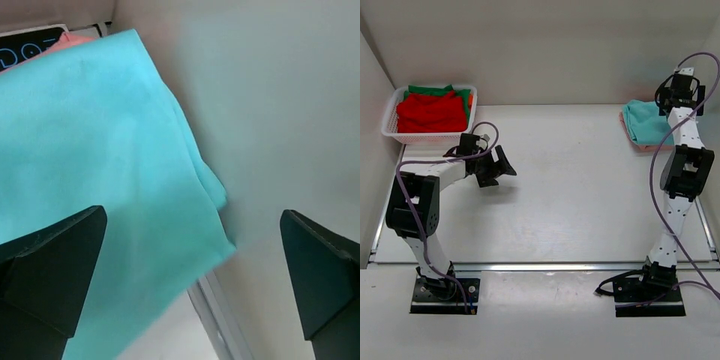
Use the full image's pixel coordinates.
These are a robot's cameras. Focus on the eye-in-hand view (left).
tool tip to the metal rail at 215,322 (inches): 7.4
